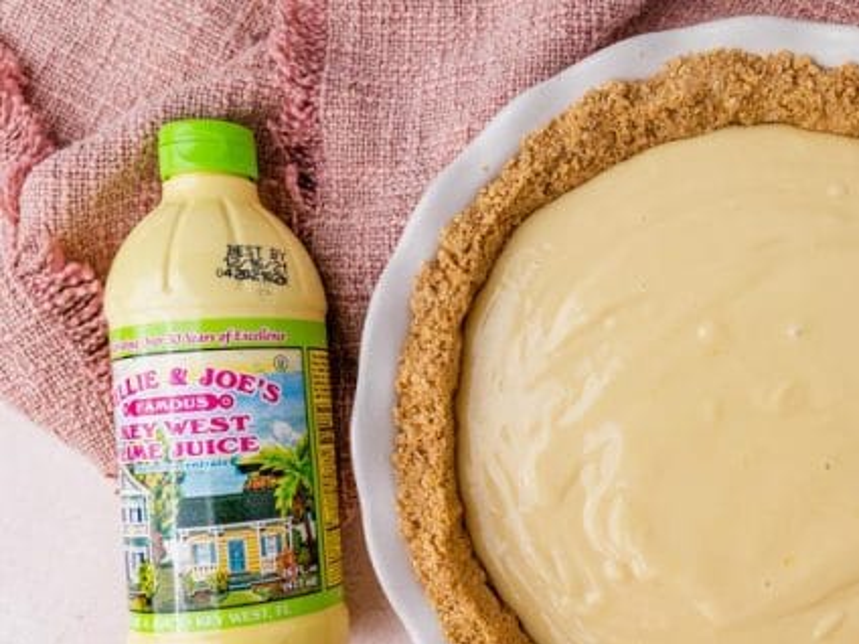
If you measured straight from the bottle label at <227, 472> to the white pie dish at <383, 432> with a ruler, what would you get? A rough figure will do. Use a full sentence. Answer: Taking depth into account, the bottle label at <227, 472> and the white pie dish at <383, 432> are 5 centimeters apart.
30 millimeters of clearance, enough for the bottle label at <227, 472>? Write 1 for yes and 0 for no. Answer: 0
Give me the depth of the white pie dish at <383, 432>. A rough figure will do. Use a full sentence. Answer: The white pie dish at <383, 432> sits 57 centimeters from the camera.
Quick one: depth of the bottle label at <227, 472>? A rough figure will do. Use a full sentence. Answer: Looking through the camera, the bottle label at <227, 472> is about 56 centimeters away.
